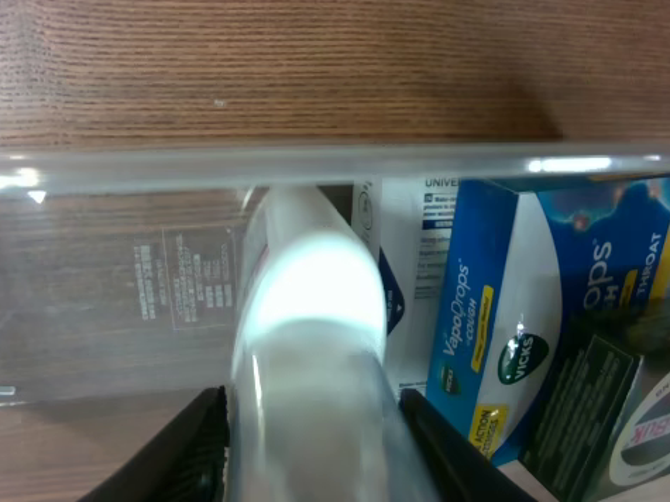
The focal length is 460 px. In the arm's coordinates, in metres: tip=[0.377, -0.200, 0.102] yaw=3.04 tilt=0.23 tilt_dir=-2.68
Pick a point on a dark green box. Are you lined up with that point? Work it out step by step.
Dark green box: pixel (650, 365)
Spot straight below the gripper: (264, 242)
Error right in the picture ≈ 0.099 m
Error up in the picture ≈ -0.009 m
Picture right, in the arm's axes = (cos(yaw), sin(yaw)) = (cos(3.04), sin(3.04)) = (-0.995, 0.101)
Picture up, in the arm's axes = (-sin(yaw), cos(yaw)) = (-0.101, -0.995)
Move = error right * picture right + error up * picture up = 0.099 * (-0.995, 0.101) + (-0.009) * (-0.101, -0.995) = (-0.098, 0.019) m
New position = tip + move = (0.377, -0.200) + (-0.098, 0.019) = (0.279, -0.181) m
Length of the move = sqrt((-0.098)^2 + 0.019^2) = 0.100 m
Lined up (within 0.02 m)? 0.100 >= 0.02, so no
